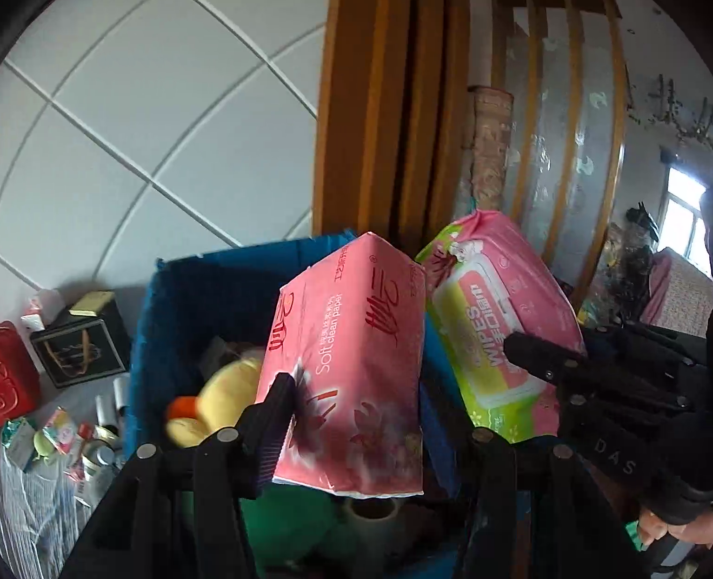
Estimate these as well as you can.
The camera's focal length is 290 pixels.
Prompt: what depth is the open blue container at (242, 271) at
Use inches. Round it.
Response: Estimated at 21 in.

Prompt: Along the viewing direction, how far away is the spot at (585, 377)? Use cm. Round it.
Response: It's about 9 cm away.

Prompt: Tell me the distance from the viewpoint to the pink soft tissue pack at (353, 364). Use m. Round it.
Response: Approximately 0.10 m.

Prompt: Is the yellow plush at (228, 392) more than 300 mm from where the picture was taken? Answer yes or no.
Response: No

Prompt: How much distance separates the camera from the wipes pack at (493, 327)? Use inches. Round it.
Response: Approximately 6 in.

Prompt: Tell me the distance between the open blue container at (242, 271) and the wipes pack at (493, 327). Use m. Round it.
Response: About 0.49 m, straight-line.

